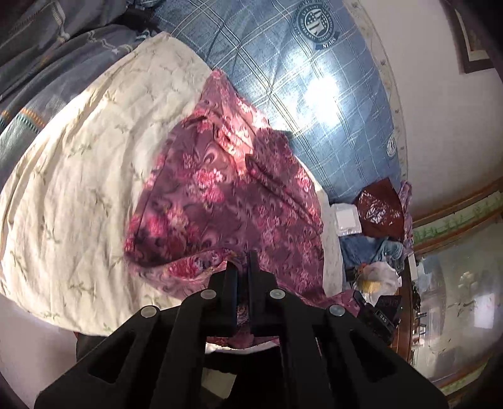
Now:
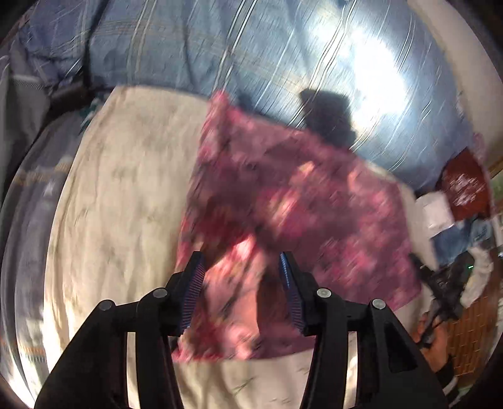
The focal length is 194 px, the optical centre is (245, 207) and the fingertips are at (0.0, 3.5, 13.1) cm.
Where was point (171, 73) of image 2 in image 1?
[200, 41]
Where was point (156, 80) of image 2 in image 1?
[190, 41]
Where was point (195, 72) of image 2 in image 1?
[213, 48]
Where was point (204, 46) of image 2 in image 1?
[228, 37]
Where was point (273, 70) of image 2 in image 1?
[258, 67]
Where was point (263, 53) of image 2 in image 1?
[256, 56]
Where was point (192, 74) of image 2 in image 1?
[211, 48]
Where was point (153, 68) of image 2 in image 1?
[193, 33]
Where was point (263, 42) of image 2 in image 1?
[260, 50]
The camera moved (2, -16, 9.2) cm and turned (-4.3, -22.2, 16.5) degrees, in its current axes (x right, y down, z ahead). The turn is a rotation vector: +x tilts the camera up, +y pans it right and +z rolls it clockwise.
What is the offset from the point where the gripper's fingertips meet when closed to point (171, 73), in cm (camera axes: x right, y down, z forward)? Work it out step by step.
Match in image 1: (200, 41)
Lens distortion: too large to triangulate
Depth by eye ≈ 19.0 cm
Right of the camera ≈ -9.5 cm
Down from the camera ≈ -17.0 cm
From the fingertips = (right, down, depth) - fingertips = (-9.5, -17.0, 19.0) - (0.0, 3.5, 13.1) = (-9.5, -20.5, 5.9) cm
Would the fingertips close on that exact spot? no
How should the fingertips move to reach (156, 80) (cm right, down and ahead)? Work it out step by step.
Match in image 1: (190, 41)
Lens distortion: too large to triangulate
Depth by eye ≈ 19.3 cm
Right of the camera ≈ -11.6 cm
Down from the camera ≈ -16.6 cm
From the fingertips = (right, down, depth) - fingertips = (-11.6, -16.6, 19.3) - (0.0, 3.5, 13.1) = (-11.6, -20.1, 6.2) cm
Would the fingertips close on that exact spot? no
